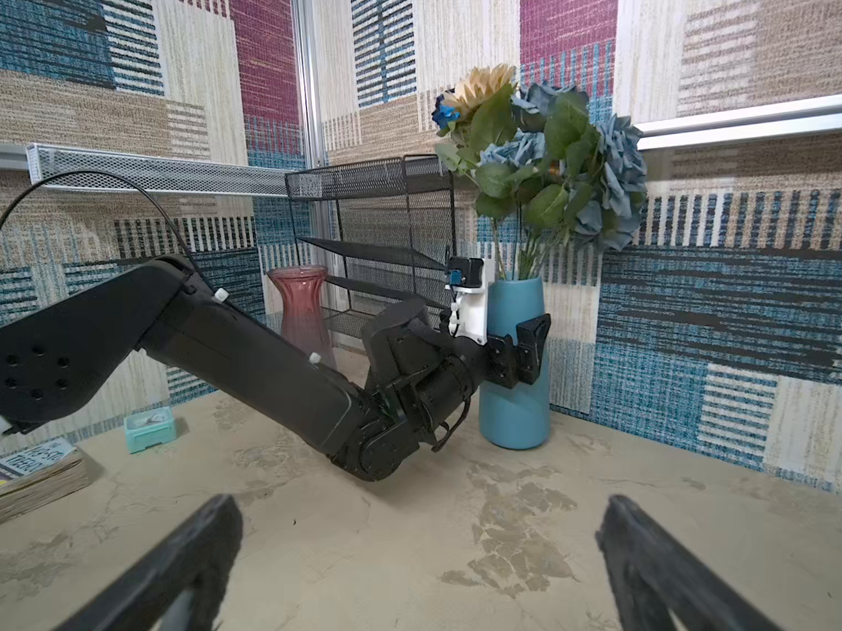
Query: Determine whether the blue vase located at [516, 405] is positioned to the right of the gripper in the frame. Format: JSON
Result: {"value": true}
